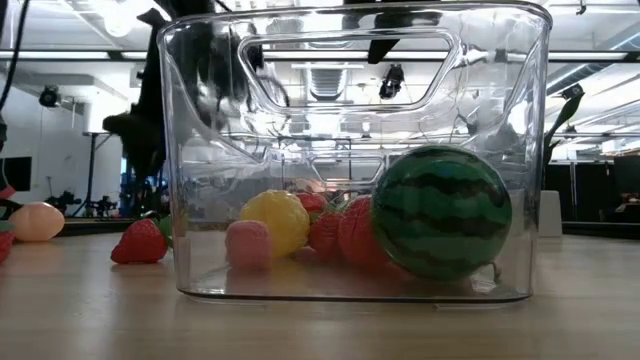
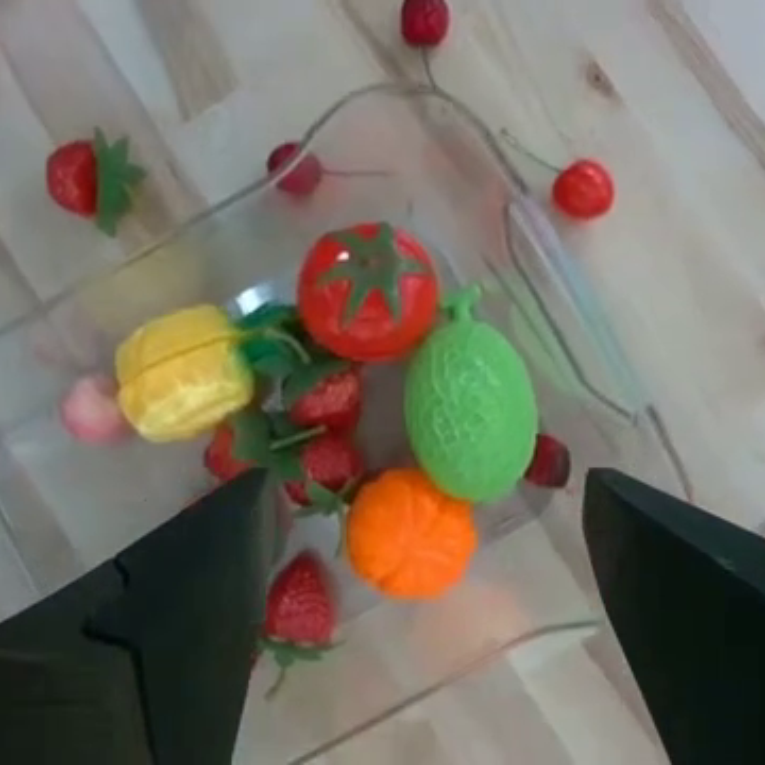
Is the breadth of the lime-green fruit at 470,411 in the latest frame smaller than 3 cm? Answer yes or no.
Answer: No.
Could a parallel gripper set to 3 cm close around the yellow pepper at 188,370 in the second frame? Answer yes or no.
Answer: No.
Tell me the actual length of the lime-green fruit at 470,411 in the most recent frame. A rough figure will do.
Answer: I'd put the lime-green fruit at 470,411 in the most recent frame at 7 cm.
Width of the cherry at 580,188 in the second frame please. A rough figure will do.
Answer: The cherry at 580,188 in the second frame: about 3 cm.
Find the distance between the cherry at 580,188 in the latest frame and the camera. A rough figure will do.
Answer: 28 cm.
